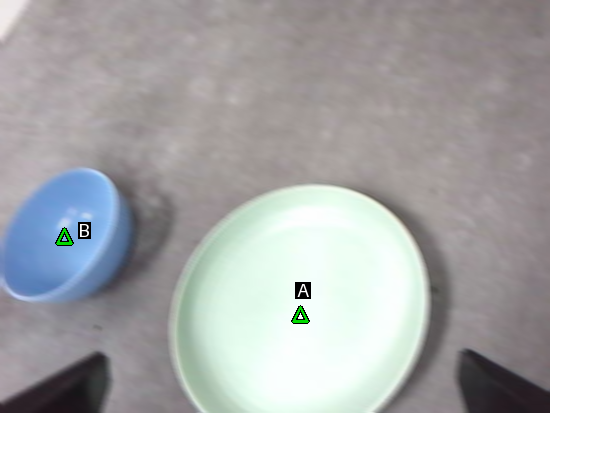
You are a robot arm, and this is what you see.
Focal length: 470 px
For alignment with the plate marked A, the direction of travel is right.
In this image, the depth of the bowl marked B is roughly 19 in.
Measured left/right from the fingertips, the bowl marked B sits 9 in left.
